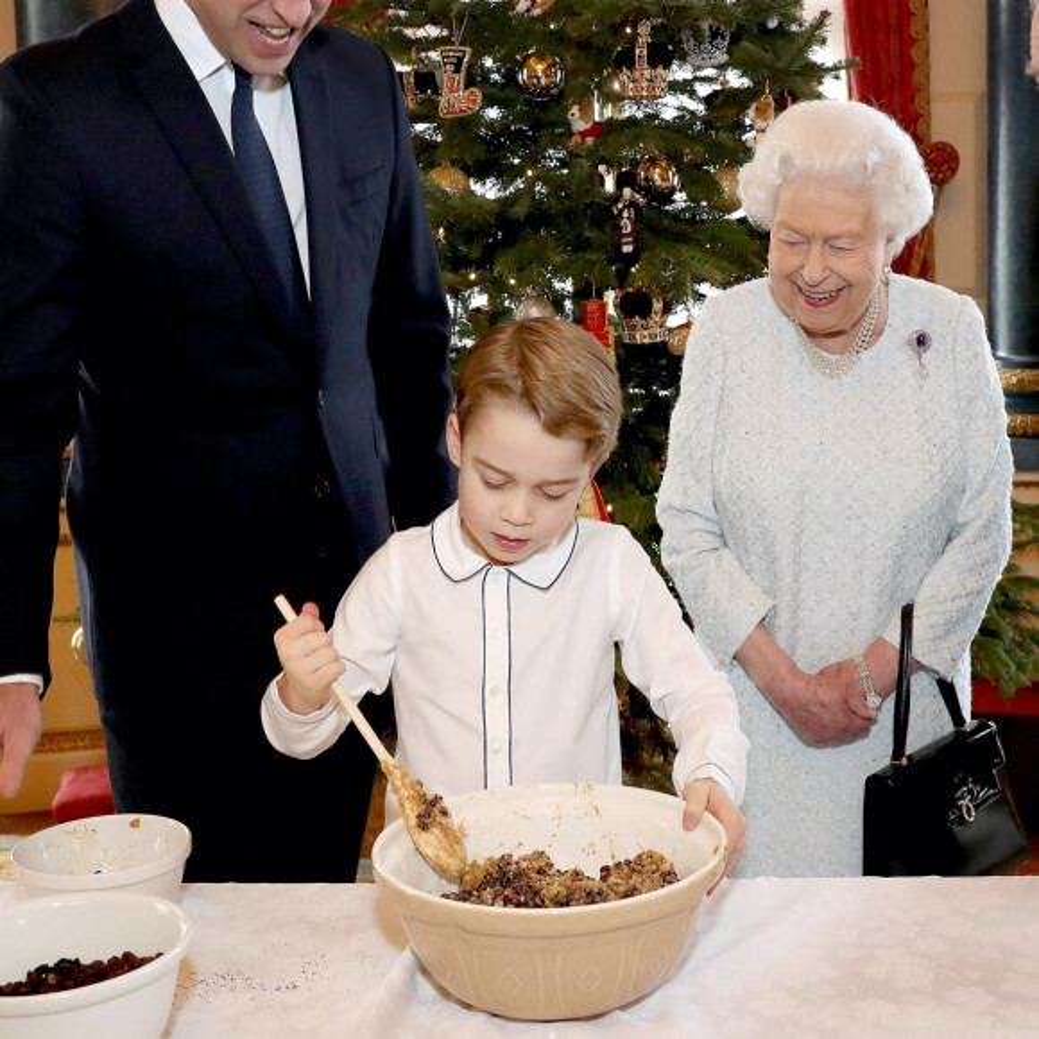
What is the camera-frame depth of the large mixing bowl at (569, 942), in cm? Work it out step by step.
Edges: (372, 867), (722, 867)
True size across the view ≈ 30.1 cm
Apparent size = 722 - 372 = 350 px
Focal length ≈ 1410 px
Depth = focal length × true size / apparent size = 1410 × 30.1 / 350 = 121.3 cm
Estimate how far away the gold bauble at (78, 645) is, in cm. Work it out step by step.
Edges: (79, 625), (83, 664)
True size across the view ≈ 10.6 cm
Apparent size = √((83 - 79)² + (664 - 625)²) = 39 px
Depth = focal length × true size / apparent size = 1410 × 10.6 / 39 = 383.2 cm
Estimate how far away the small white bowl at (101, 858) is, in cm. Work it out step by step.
Edges: (11, 851), (187, 860)
True size across the view ≈ 19.4 cm
Apparent size = √((187 - 11)² + (860 - 851)²) = 176 px
Depth = focal length × true size / apparent size = 1410 × 19.4 / 176 = 155.4 cm
